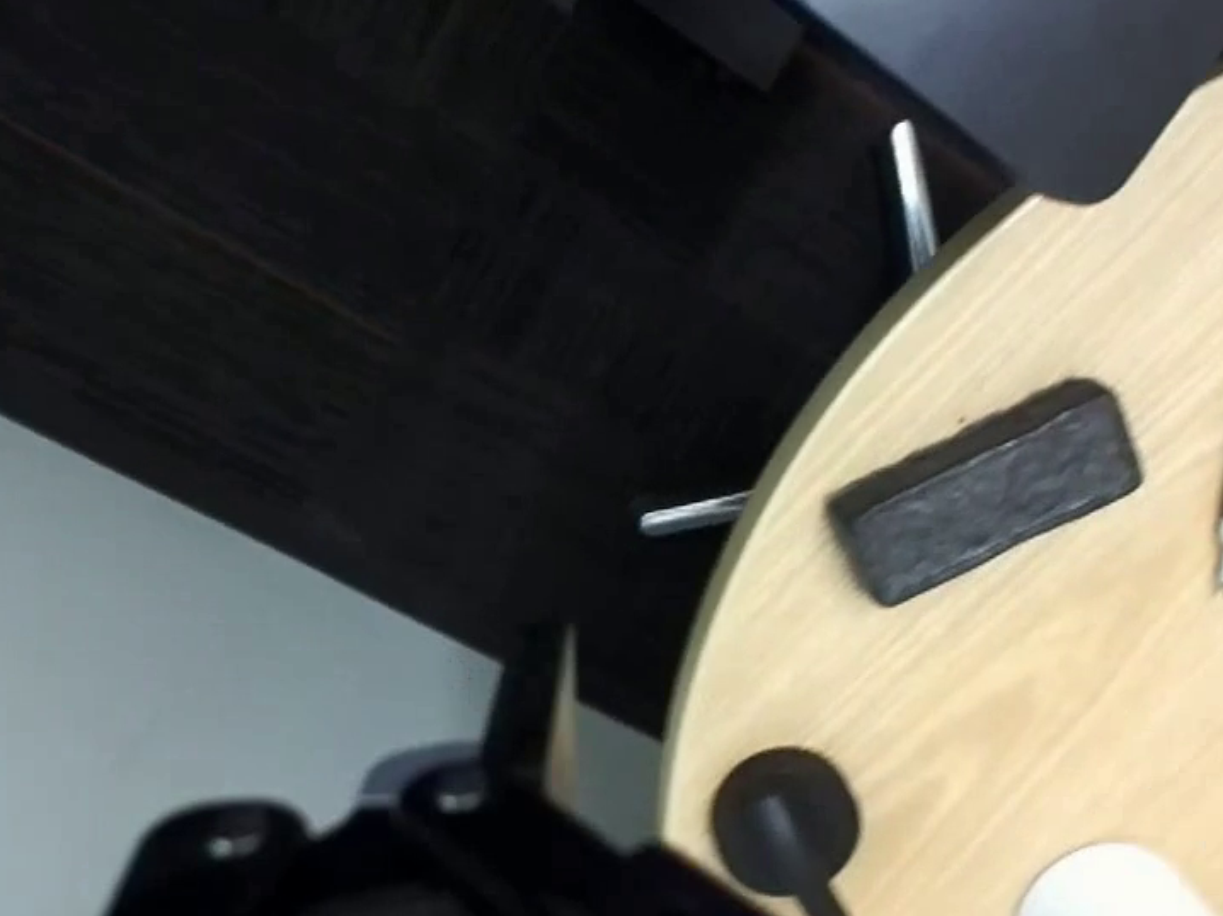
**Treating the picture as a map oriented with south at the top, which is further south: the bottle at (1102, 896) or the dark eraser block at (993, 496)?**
The dark eraser block

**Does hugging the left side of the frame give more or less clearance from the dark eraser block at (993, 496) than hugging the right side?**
More

